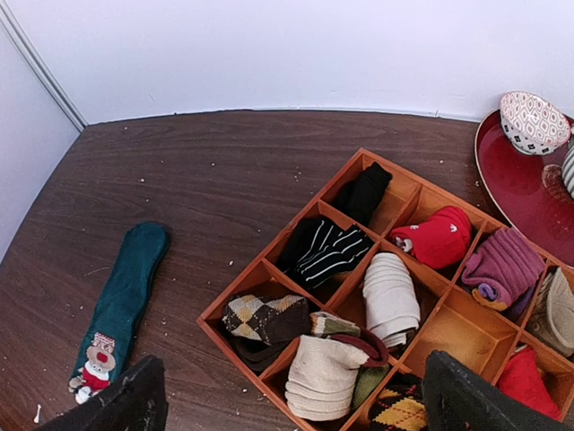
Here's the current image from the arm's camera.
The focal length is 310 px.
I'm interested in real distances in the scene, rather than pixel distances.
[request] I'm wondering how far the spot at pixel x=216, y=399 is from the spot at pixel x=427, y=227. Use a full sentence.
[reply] In the real scene, the spot at pixel x=427, y=227 and the spot at pixel x=216, y=399 are separated by 10.9 inches, point to point.
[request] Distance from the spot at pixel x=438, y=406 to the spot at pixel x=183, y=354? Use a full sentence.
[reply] The spot at pixel x=183, y=354 and the spot at pixel x=438, y=406 are 11.9 inches apart.
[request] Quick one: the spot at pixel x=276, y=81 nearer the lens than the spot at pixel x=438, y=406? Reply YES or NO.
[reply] NO
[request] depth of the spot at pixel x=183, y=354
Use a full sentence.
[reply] The camera is separated from the spot at pixel x=183, y=354 by 12.1 inches.
